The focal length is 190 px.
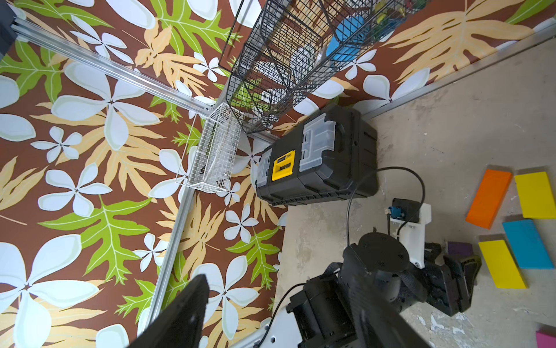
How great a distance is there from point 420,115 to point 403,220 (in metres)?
0.29

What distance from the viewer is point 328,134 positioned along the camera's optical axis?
45.1cm

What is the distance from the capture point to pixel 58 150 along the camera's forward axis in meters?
0.52

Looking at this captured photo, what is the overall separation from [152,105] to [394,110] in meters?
0.75

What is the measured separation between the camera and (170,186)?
65.6 cm

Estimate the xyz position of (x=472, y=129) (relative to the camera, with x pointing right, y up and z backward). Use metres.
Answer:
(0.375, 0.078, -0.372)

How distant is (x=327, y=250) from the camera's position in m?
0.59

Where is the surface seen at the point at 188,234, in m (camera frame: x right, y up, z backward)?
(-0.300, -0.196, -0.669)

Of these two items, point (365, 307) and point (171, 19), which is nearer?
point (365, 307)

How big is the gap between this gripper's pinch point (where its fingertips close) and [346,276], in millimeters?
202

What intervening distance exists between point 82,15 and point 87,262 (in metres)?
0.58

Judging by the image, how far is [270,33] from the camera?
16.20 inches

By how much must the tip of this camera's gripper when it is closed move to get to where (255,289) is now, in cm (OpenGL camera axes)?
(-8.4, -37.4, -67.5)

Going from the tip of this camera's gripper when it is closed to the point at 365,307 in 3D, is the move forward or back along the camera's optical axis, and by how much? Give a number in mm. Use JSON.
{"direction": "back", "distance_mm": 17}

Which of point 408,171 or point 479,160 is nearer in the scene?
point 479,160

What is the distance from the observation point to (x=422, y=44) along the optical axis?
0.41 metres

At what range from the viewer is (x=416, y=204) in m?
0.30

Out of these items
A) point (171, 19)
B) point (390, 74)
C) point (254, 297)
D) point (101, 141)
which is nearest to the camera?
point (171, 19)

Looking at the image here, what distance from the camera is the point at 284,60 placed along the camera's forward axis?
0.47m

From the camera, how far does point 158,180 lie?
2.097 feet

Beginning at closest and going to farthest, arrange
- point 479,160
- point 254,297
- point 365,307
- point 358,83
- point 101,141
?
point 365,307 → point 479,160 → point 358,83 → point 101,141 → point 254,297

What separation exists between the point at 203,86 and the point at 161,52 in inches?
5.40

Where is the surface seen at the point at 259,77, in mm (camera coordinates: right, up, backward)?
(-47, 242, -534)

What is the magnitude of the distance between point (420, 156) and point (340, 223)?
259mm

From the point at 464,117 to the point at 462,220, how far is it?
0.19 meters

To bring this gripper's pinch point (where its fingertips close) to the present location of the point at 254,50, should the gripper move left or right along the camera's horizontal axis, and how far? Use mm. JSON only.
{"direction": "left", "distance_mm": 50}

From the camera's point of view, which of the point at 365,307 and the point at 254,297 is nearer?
the point at 365,307
